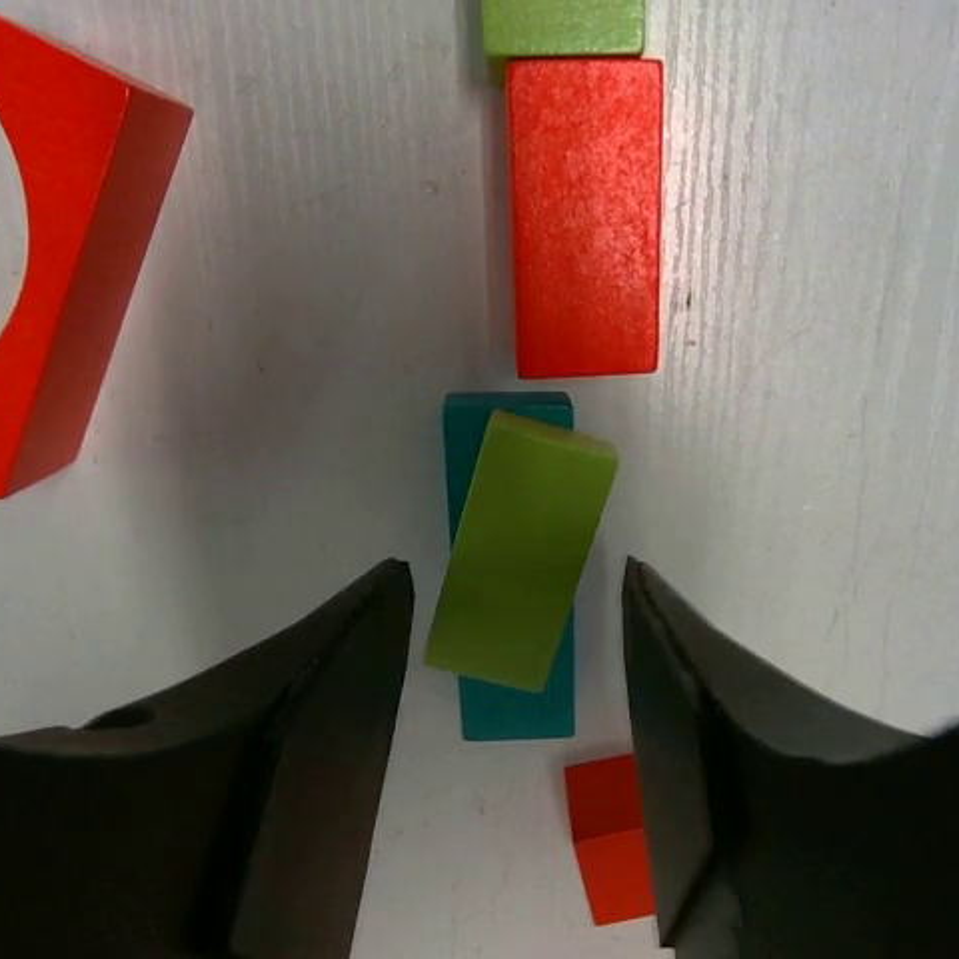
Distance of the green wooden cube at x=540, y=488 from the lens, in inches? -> Around 5.5 inches
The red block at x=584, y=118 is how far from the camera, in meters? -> Around 0.123 meters
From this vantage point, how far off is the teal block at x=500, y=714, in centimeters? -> Around 17.0 centimeters
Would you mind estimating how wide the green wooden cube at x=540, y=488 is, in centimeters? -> Around 2.4 centimeters
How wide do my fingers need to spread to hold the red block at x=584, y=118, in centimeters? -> Around 2.4 centimeters
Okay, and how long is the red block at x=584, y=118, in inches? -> Around 1.9 inches
